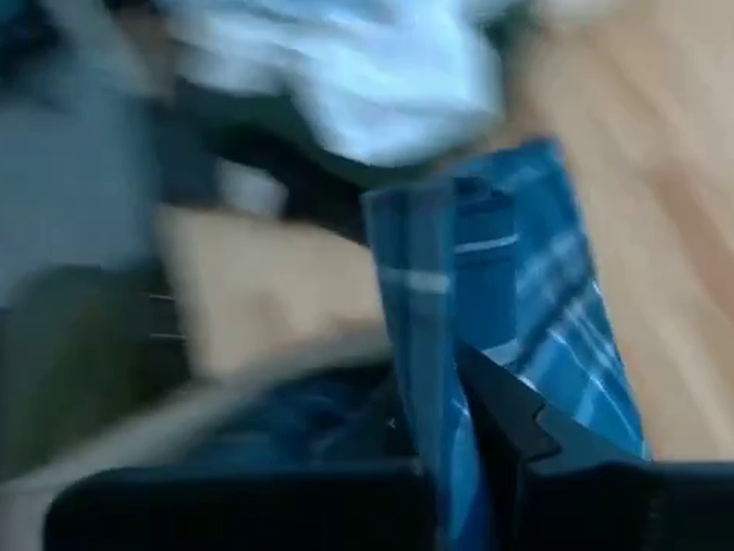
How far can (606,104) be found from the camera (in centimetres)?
45.2

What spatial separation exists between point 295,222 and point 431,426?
48.2 centimetres

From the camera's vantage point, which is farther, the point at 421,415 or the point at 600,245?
the point at 600,245

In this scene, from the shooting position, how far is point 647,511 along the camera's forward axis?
1.36 inches

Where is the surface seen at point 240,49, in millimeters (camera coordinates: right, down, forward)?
(-120, -215, 480)

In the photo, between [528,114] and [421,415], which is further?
[528,114]

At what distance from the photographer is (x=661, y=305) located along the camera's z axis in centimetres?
39.7

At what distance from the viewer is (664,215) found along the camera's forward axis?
41.2 centimetres

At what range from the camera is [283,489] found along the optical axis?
36mm

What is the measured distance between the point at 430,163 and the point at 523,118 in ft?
0.387

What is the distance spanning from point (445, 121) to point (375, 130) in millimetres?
62

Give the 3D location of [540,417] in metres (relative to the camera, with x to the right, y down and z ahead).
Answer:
(0.025, 0.020, 0.068)

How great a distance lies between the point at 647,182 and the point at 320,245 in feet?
1.039

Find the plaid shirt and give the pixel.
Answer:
(517, 308)

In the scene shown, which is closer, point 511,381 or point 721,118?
point 511,381

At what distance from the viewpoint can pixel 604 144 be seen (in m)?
0.444

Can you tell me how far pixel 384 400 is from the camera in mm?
76

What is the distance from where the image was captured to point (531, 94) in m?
0.482
